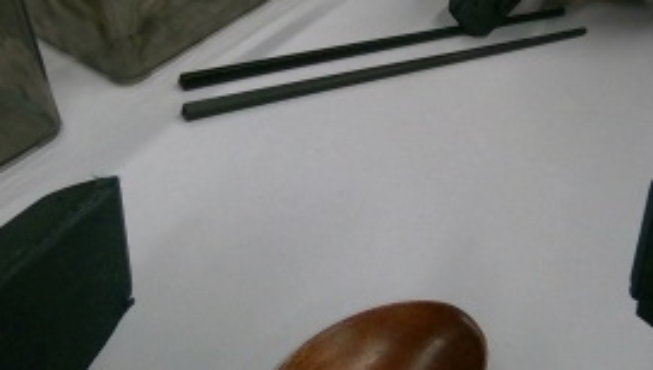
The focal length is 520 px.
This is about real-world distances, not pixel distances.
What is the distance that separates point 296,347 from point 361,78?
13.9 centimetres

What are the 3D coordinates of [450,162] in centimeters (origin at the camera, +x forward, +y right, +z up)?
(22.4, 5.3, 1.0)

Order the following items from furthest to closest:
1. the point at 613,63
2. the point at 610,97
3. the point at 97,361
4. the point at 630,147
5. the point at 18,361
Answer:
1. the point at 613,63
2. the point at 610,97
3. the point at 630,147
4. the point at 97,361
5. the point at 18,361

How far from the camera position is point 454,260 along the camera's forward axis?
0.19 meters

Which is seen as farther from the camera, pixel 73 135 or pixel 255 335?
pixel 73 135

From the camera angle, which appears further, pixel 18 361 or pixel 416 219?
pixel 416 219

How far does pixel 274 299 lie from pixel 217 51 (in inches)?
5.56

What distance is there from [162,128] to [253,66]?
0.06 m

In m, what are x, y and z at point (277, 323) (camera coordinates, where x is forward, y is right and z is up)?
(0.168, -0.016, -0.044)

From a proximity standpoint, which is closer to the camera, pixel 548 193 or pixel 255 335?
pixel 255 335

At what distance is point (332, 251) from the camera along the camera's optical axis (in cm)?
18.9

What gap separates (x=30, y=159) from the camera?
0.20 m

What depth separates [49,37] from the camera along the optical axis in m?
0.24

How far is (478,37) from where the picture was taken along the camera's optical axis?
0.955 ft

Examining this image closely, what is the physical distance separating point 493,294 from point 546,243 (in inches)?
1.36

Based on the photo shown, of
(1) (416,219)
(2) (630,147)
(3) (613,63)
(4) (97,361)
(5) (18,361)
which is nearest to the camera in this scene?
(5) (18,361)

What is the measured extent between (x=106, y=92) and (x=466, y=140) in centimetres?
16.3

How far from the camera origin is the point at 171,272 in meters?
0.18

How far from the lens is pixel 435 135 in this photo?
0.771ft

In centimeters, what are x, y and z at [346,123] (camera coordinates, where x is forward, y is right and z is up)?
(23.4, 0.9, 2.8)

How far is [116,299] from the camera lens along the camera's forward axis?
0.09 meters

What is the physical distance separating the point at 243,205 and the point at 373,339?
7.7cm

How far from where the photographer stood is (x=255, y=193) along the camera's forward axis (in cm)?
20.3
